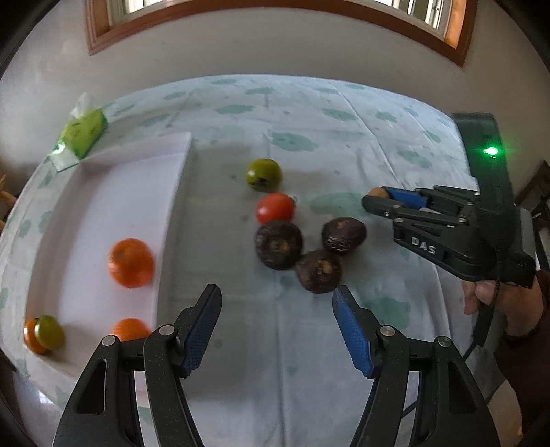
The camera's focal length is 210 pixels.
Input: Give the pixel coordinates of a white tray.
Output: (174, 193)
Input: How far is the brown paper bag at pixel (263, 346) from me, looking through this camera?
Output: This photo doesn't show any brown paper bag.
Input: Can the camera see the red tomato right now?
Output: yes
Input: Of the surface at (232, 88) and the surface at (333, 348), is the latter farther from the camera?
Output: no
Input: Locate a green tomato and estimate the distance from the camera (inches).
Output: (263, 175), 7.6 in
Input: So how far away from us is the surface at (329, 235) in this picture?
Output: 6.7 in or so.
